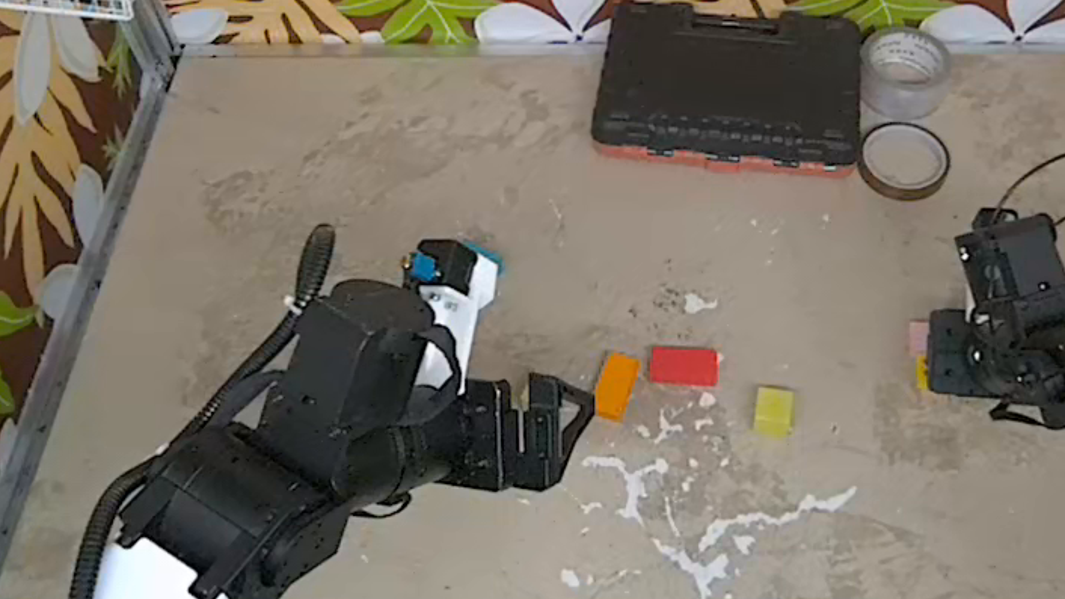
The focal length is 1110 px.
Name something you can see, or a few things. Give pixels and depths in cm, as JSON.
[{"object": "black tool case", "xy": [678, 83], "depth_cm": 114.9}, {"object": "brown tape roll", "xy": [898, 160], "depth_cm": 112.0}, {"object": "clear glass jar", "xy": [901, 71], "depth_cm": 120.2}]
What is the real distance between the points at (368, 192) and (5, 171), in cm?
32.0
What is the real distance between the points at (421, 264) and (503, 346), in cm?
35.1
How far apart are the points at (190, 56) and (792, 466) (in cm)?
80.7
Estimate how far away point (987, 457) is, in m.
0.932
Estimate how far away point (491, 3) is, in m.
1.223
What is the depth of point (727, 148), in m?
1.086
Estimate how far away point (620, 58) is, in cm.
118.5
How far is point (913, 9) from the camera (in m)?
1.231
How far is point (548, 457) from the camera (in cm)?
65.1
